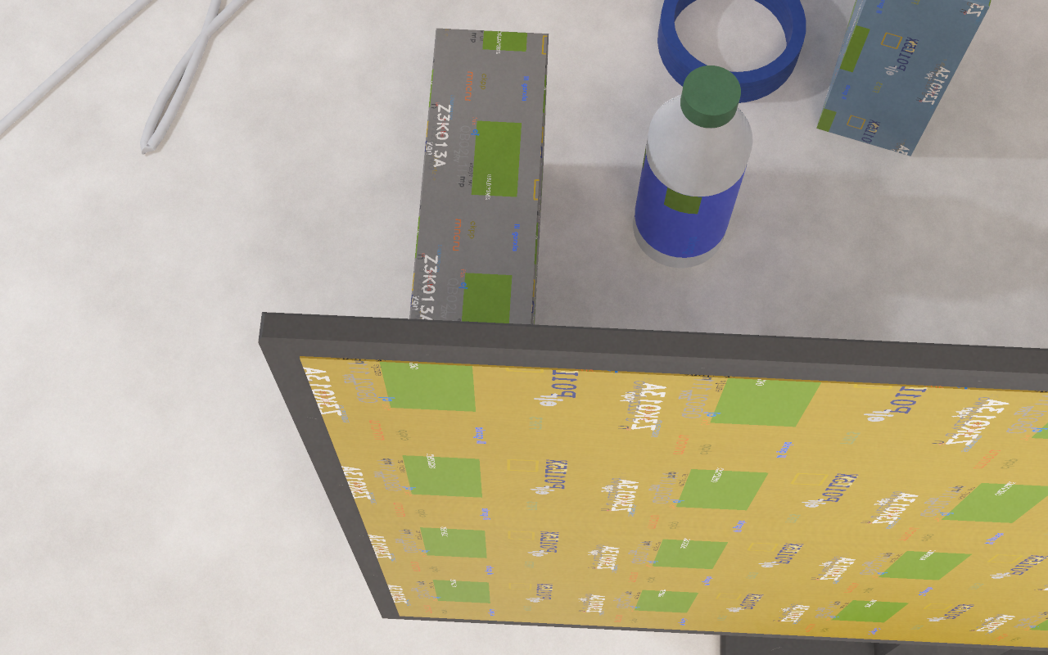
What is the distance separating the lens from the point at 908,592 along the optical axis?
55.9 cm

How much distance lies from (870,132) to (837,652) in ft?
1.06

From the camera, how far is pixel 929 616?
0.60 m

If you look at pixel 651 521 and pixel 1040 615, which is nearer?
pixel 651 521

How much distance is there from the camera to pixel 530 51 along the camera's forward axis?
0.75 m

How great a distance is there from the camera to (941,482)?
1.379ft

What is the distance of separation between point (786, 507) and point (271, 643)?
0.41m

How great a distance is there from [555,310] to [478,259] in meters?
0.16

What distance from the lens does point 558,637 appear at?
780 mm

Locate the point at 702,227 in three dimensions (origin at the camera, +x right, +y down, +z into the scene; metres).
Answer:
(0.102, -0.058, 0.815)

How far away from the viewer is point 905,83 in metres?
0.83

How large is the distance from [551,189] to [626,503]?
0.45 m

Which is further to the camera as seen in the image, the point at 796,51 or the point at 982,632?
the point at 796,51

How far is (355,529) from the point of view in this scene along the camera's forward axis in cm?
50.9

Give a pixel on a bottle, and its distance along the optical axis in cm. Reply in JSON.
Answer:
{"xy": [693, 169], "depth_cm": 75.9}

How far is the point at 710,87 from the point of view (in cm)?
73.1

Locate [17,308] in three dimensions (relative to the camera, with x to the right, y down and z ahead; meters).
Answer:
(-0.305, -0.012, 0.852)

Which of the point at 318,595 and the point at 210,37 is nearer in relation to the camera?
the point at 318,595
